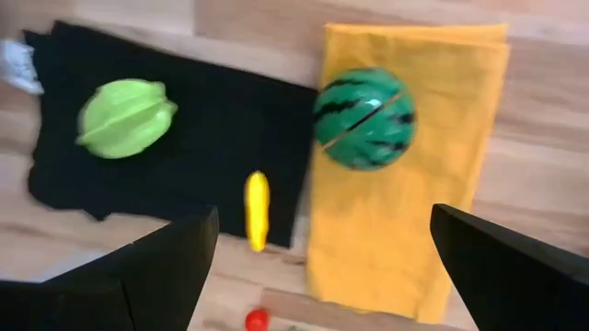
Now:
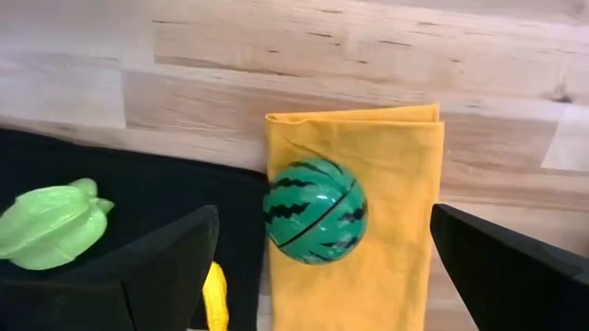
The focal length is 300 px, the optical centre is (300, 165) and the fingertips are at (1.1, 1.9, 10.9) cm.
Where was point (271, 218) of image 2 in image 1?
[319, 117]
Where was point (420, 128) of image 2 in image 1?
[482, 49]
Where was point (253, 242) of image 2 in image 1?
[298, 158]
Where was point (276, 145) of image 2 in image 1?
[331, 56]
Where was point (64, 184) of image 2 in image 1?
[137, 80]
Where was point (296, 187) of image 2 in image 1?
[349, 85]
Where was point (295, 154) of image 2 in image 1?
[349, 65]
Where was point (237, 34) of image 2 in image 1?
out of view
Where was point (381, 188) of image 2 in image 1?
[431, 112]
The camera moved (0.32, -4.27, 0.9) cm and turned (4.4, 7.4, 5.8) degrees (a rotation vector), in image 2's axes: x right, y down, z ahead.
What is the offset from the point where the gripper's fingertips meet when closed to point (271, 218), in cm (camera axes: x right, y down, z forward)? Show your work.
Same point in image 1: (319, 117)
Lens distortion: small
With the camera's turn undone = (319, 117) rotated by (-4.4, -7.4, -5.8) degrees = (276, 141)
Shift in y = 141 - 218 = -77 px
Pixels from centre = 141 - 165 = -24 px
Depth = (focal length * move down - pixels from centre * move ahead) / shift = (300 * (-4.27) - (-24) * 0.9) / (-77) = (-1281 - (-21.6)) / (-77) = -1259.4 / (-77) = 16.4 cm
Right of the camera = (x - centre x) * depth / focal length = (271 - 300) * 16.4 / 300 = -1.6 cm
Down from the camera = (y - centre y) * depth / focal length = (218 - 165) * 16.4 / 300 = 2.9 cm
Offset = (right, down, depth) - fingertips = (-1.6, 2.9, 16.4) - (1.1, 1.9, 10.9) = (-2.7, 1.0, 5.5) cm
If I closed now, would that point be between the fingertips? no
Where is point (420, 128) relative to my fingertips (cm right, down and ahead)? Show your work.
Same point in image 1: (482, 49)
Lens distortion: small
With the camera's turn undone = (482, 49) rotated by (-4.4, -7.4, -5.8) degrees = (419, 67)
Shift in y = 67 - 128 = -61 px
Pixels from centre = 67 - 165 = -98 px
Depth = (focal length * move down - pixels from centre * move ahead) / shift = (300 * (-4.27) - (-98) * 0.9) / (-61) = (-1281 - (-88.2)) / (-61) = -1192.8 / (-61) = 19.6 cm
Right of the camera = (x - centre x) * depth / focal length = (420 - 300) * 19.6 / 300 = 7.8 cm
Down from the camera = (y - centre y) * depth / focal length = (128 - 165) * 19.6 / 300 = -2.4 cm
Offset = (right, down, depth) - fingertips = (7.8, -2.4, 19.6) - (1.1, 1.9, 10.9) = (6.7, -4.3, 8.7) cm
If I closed now, would that point be between the fingertips? no
